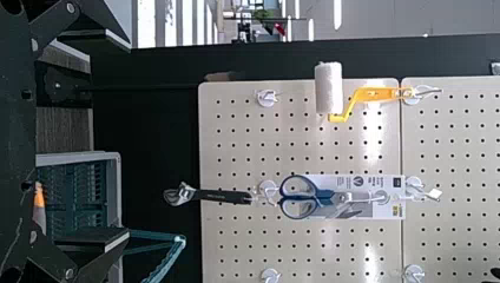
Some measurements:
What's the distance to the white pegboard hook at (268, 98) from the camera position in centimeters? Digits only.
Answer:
50.4
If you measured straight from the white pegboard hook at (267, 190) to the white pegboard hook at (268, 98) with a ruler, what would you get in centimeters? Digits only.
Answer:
18.1
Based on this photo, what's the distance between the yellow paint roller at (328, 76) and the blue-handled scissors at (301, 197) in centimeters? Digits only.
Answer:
19.9
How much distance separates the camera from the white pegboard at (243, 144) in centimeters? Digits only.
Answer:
50.9
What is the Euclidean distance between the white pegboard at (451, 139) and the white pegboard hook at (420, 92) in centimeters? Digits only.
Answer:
11.3
